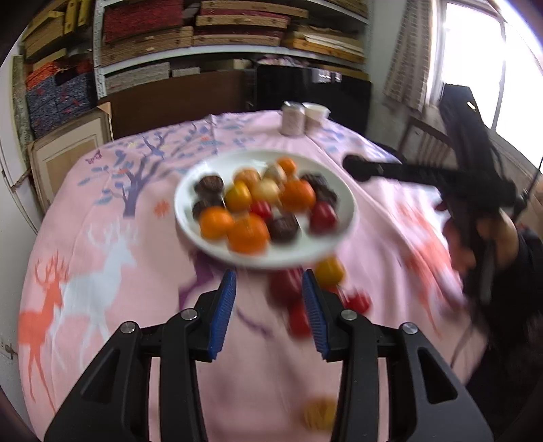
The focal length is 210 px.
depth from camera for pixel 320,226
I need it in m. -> 0.254
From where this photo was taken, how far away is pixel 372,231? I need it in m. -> 0.289
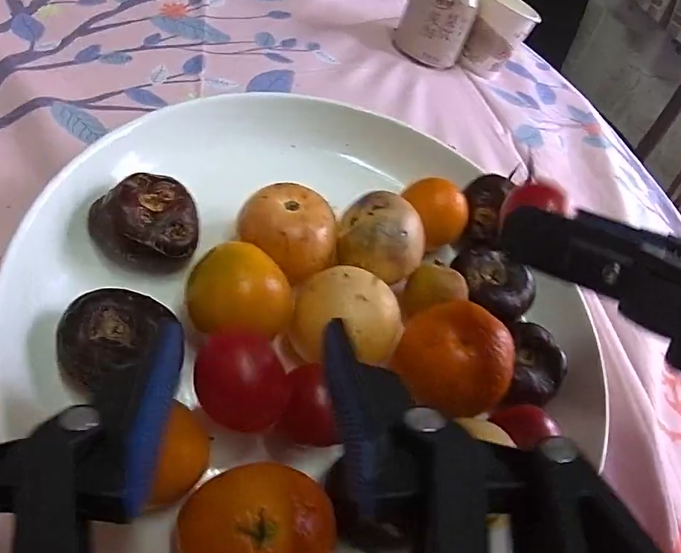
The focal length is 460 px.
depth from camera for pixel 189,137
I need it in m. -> 0.199
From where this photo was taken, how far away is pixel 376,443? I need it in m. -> 0.082
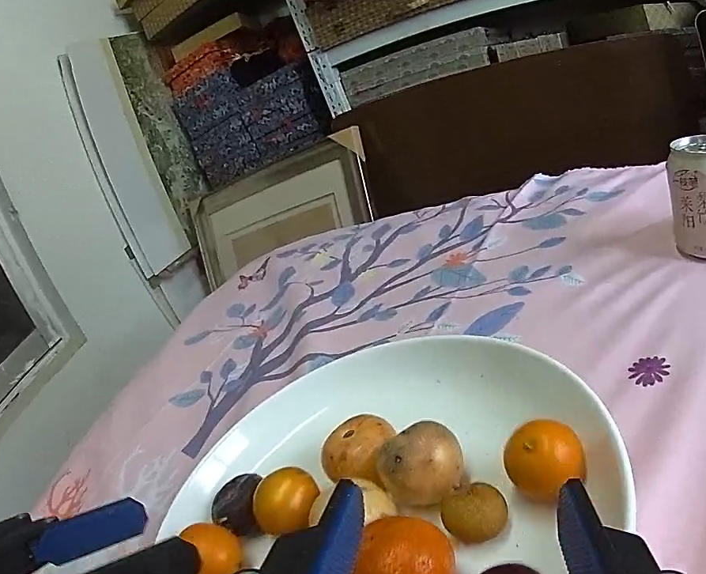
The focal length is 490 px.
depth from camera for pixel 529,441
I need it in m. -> 0.185
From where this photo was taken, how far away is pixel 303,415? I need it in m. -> 0.313
